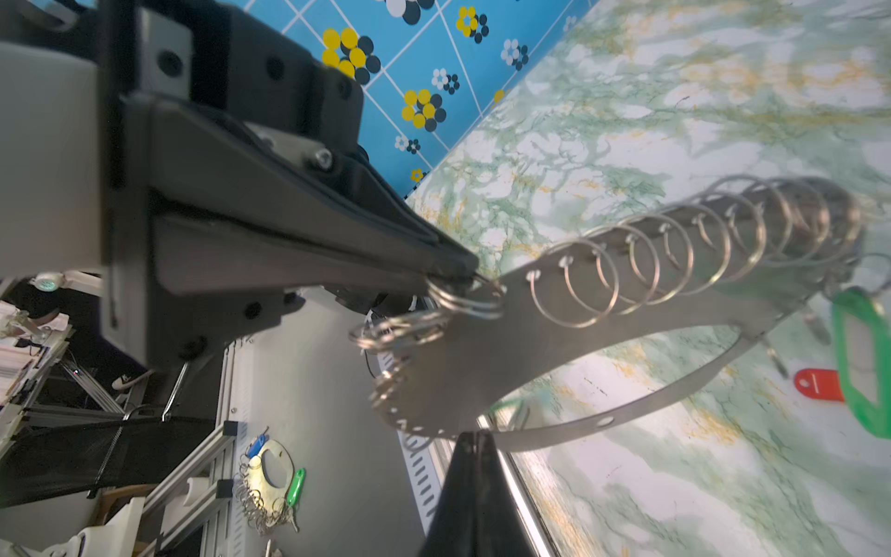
Question: Determine if the red-tagged key at <818, 384> is positioned left of the end effector.
Answer: No.

Question: how far away is the red-tagged key at <818, 384> from the camera in this shot
Answer: 249 mm.

